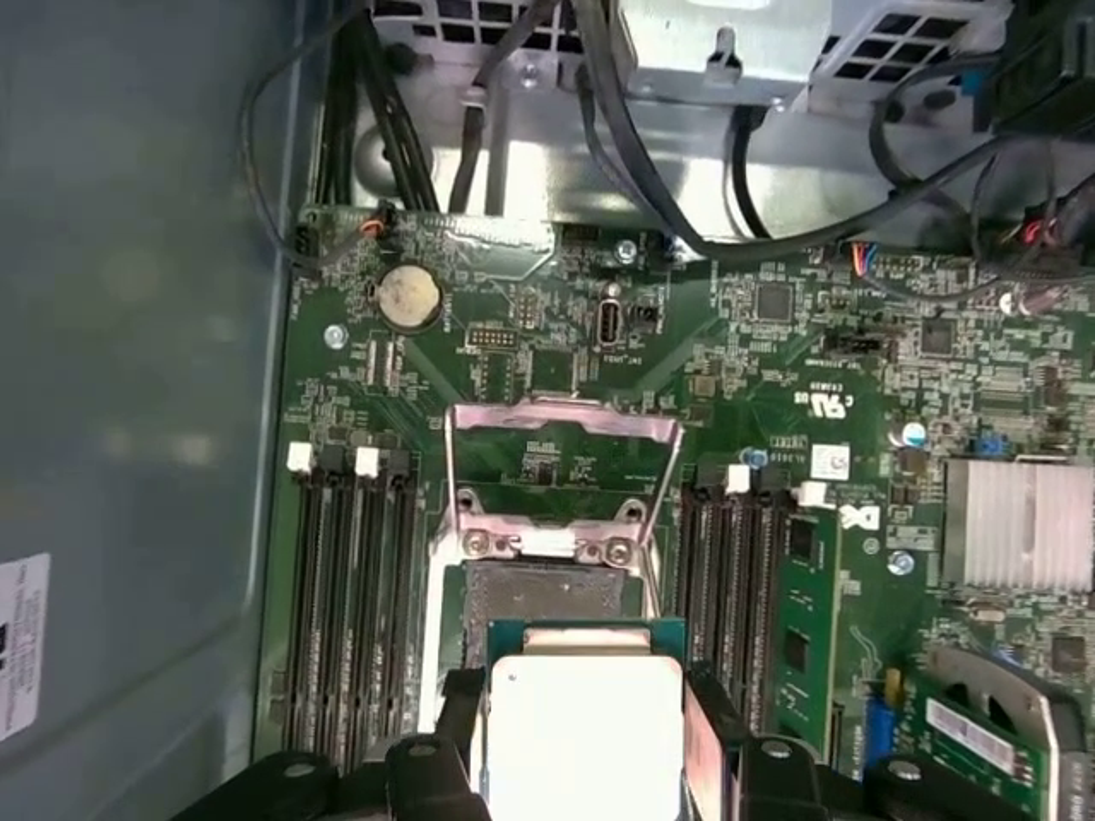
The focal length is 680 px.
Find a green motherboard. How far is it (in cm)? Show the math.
Position in the image: (827, 402)
Endpoints: (276, 487), (953, 500)
Size in the image = sqrt((953 - 276)^2 + (500 - 487)^2) = 677 px
Real size: about 22.6 cm
Depth = focal length * real size / size in the image = 680 * 22.6 / 677 = 22.7 cm
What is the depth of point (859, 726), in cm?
22.6
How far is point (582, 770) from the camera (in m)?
0.14
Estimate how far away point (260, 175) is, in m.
0.20
